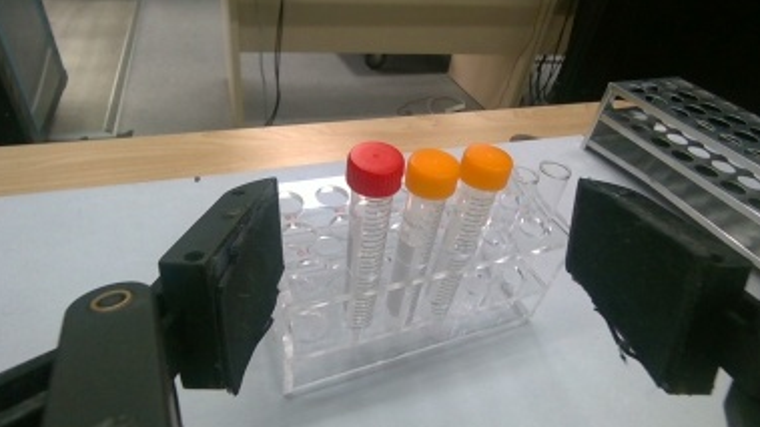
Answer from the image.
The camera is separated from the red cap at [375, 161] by 156 mm.
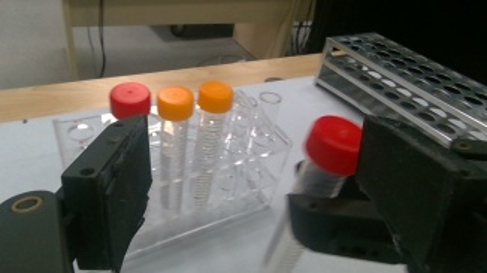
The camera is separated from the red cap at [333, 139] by 110 mm.
